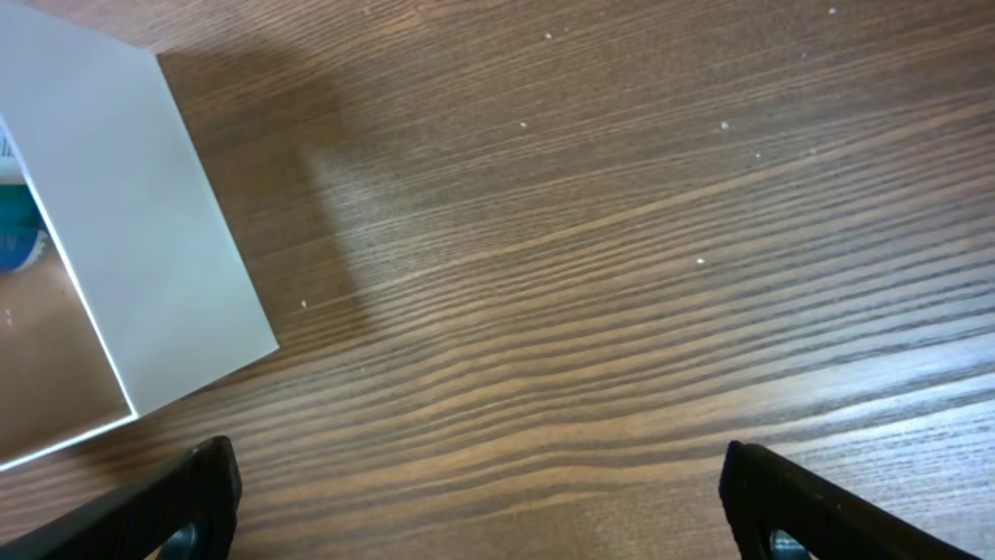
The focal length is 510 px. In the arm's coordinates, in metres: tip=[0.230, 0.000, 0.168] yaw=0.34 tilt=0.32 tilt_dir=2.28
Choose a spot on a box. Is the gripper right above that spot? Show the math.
Box: pixel (132, 319)
Going straight down, the gripper lands at: (535, 301)
Error right in the picture ≈ -0.166 m
Error up in the picture ≈ 0.001 m
Picture right, in the arm's axes = (cos(yaw), sin(yaw)) = (cos(0.34), sin(0.34)) = (0.943, 0.333)
Picture up, in the arm's axes = (-sin(yaw), cos(yaw)) = (-0.333, 0.943)
Move = error right * picture right + error up * picture up = -0.166 * (0.943, 0.333) + 0.001 * (-0.333, 0.943) = (-0.157, -0.054) m
Goal = tip + move = (0.230, 0.000) + (-0.157, -0.054) = (0.073, -0.054) m
Distance to move = sqrt((-0.157)^2 + (-0.054)^2) = 0.166 m
Lined up (within 0.02 m)? 0.166 >= 0.02, so no
